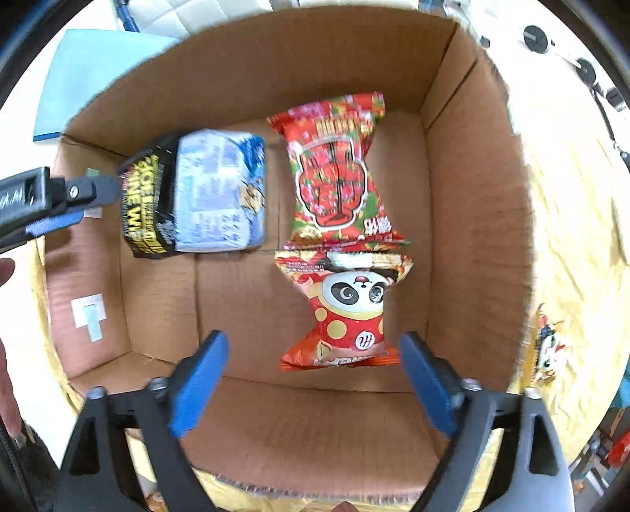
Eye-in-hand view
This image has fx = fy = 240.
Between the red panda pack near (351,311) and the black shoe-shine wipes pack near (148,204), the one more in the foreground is the red panda pack.
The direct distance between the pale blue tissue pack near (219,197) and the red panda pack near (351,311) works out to 0.12m.
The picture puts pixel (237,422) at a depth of 0.15m.
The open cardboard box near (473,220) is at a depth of 0.10m.
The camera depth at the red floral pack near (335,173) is 0.15m.
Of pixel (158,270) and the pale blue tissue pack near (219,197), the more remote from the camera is pixel (158,270).
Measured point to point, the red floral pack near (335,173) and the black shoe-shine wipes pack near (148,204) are 0.16m apart.
